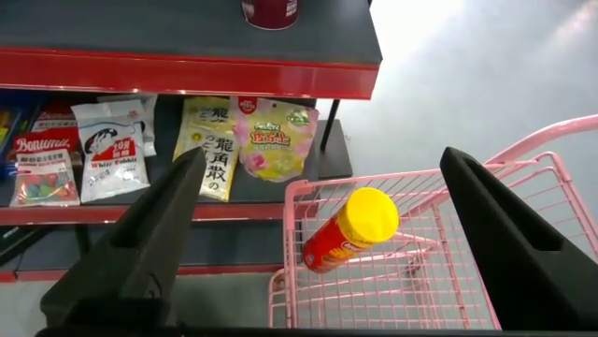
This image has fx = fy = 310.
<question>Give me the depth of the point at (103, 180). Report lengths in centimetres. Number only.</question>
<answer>62.6</answer>
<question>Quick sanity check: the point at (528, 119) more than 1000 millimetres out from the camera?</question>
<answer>yes</answer>
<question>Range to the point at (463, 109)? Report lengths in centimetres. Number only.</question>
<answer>158.3</answer>
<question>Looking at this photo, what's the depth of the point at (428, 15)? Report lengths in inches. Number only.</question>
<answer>75.8</answer>
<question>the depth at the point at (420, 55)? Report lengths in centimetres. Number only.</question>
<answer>172.6</answer>
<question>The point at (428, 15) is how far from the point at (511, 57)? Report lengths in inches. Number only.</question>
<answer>22.1</answer>
